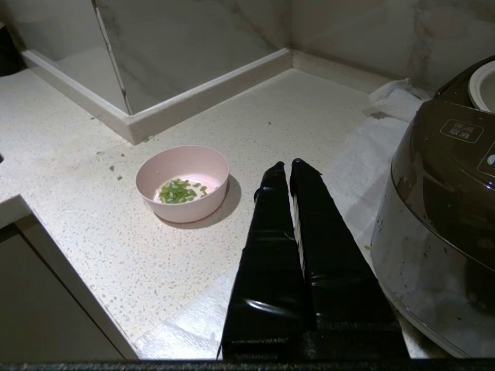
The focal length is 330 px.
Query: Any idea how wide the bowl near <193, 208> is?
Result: 11.6 centimetres
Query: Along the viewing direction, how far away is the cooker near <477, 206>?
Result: 17.6 centimetres
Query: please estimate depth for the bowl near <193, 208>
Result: 39.2 centimetres
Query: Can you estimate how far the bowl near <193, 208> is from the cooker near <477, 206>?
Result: 29.3 centimetres
